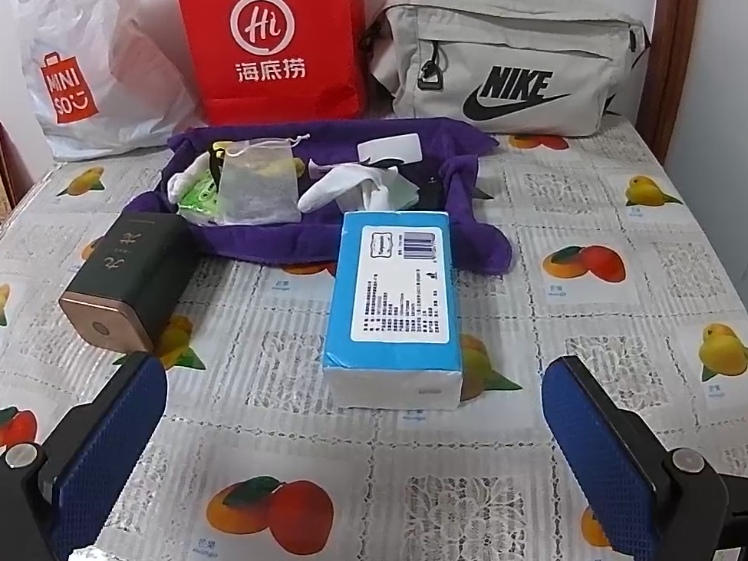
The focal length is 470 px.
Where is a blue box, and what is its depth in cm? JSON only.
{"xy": [393, 334], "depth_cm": 30.1}
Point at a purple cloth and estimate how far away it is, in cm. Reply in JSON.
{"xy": [453, 148], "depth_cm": 51.5}
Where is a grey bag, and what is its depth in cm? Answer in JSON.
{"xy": [505, 64], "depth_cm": 54.7}
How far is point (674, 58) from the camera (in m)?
0.607
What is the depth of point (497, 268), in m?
0.408
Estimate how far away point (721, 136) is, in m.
0.531
